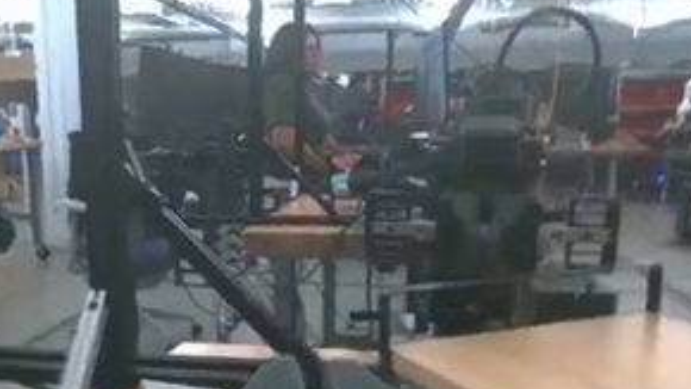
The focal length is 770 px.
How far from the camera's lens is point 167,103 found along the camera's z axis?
235.1cm

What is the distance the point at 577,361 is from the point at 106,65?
546 mm

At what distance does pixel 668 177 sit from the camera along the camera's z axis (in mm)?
4977

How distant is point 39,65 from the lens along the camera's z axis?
4860 millimetres

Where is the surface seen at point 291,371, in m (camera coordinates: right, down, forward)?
(-0.007, 0.023, 0.098)

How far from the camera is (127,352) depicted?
0.80 meters

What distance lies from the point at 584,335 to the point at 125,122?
507 mm

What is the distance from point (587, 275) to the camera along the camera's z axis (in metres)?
0.58

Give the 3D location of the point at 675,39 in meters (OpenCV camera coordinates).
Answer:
(1.902, -0.888, 4.934)

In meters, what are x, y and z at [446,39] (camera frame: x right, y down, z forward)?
(0.568, -0.894, 4.780)

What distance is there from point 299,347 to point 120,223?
0.23 metres

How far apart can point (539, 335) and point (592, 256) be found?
138mm

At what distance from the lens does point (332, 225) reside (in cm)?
214.8

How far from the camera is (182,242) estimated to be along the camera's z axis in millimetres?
779

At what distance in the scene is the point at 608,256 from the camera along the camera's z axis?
0.60m

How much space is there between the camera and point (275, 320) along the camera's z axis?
0.78 meters

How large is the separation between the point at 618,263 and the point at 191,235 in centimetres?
40.3
